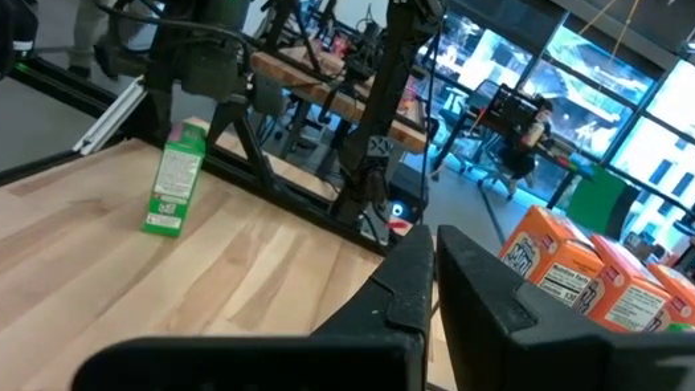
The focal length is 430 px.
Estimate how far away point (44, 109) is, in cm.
64.2
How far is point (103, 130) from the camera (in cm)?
61.4
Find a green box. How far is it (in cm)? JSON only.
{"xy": [184, 151], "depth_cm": 48.5}
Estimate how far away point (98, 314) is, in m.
0.39
